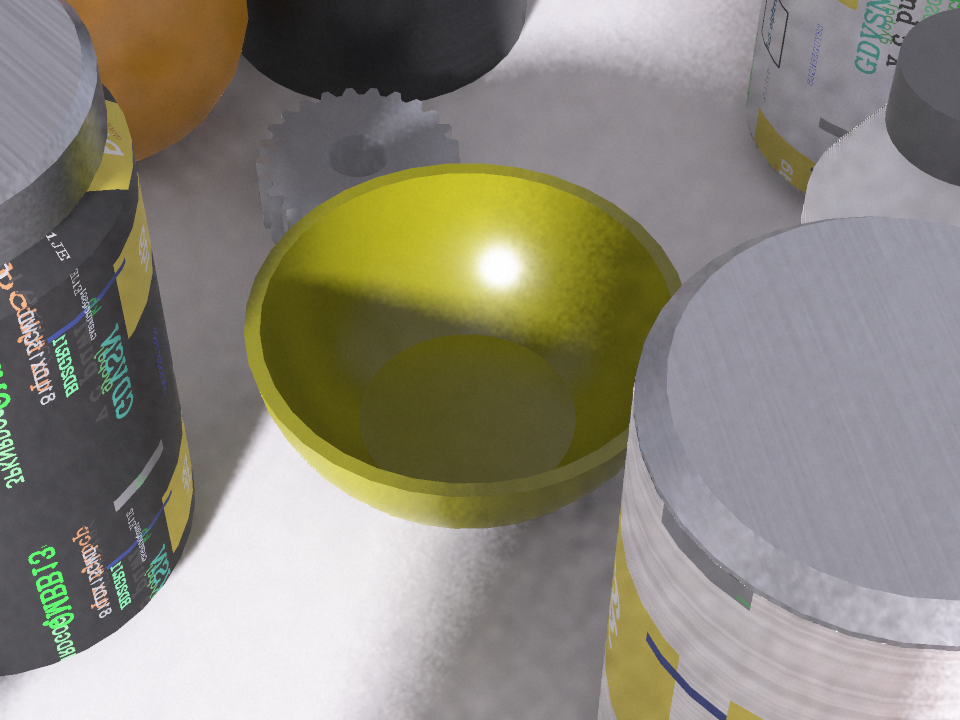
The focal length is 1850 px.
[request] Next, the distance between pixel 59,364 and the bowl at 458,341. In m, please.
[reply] Around 0.122 m
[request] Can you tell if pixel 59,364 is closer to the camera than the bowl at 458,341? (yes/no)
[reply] Yes
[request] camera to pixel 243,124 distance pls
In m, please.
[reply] Around 0.443 m
